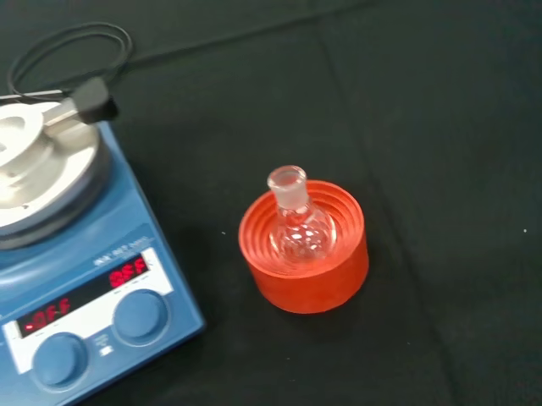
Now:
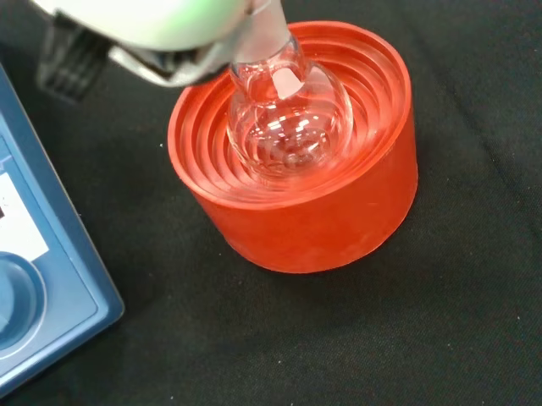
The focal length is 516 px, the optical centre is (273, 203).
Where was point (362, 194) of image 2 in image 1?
[336, 274]
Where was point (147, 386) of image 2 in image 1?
[216, 367]
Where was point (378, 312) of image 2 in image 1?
[341, 336]
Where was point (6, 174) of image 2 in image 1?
[151, 248]
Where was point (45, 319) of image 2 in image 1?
[170, 325]
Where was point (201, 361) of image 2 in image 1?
[246, 356]
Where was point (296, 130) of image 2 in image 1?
[306, 239]
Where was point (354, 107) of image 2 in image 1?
[336, 228]
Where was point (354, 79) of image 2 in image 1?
[336, 212]
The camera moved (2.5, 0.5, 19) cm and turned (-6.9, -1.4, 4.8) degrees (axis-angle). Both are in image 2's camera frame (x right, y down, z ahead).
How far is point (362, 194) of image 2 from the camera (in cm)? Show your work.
Same point in image 1: (336, 274)
Lens distortion: small
Without the rotation = (336, 274) rotated by (6.9, 1.4, -4.8) degrees = (351, 206)
Parallax in y = 206 − 194 = 12 px
Pixels from centre = 206 − 203 = 3 px
Depth = (focal length × move down − pixels from centre × move ahead) / parallax = (516 × 0.5 − 3 × 19) / 12 = (258 − 57) / 12 = 201 / 12 = 16.8 cm
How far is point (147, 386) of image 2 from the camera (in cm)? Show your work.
Same point in image 1: (216, 367)
Lens distortion: small
Without the rotation = (216, 367) rotated by (6.9, 1.4, -4.8) degrees = (241, 304)
Parallax in x = 241 − 147 = 94 px
Pixels from centre = 241 − 273 = -32 px
Depth = (focal length × move right − pixels from centre × move ahead) / parallax = (516 × 2.5 − (-32) × 19) / 94 = (1290 − (-608)) / 94 = 1898 / 94 = 20.2 cm
